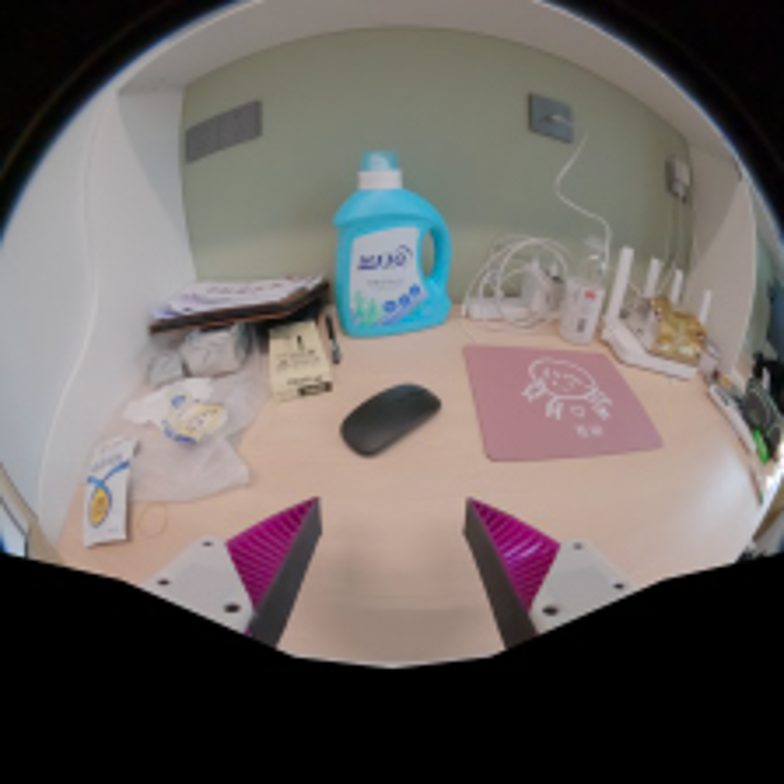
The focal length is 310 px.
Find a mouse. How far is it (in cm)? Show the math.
Position in the image: (383, 421)
Endpoints: (377, 398), (402, 436)
Apparent size = √((402 - 377)² + (436 - 398)²) = 45 px
True size ≈ 4.7 cm
Depth = focal length × true size / apparent size = 310 × 4.7 / 45 = 32.4 cm
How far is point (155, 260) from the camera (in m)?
0.378
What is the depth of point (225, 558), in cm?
8.5
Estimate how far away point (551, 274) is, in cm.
46.3
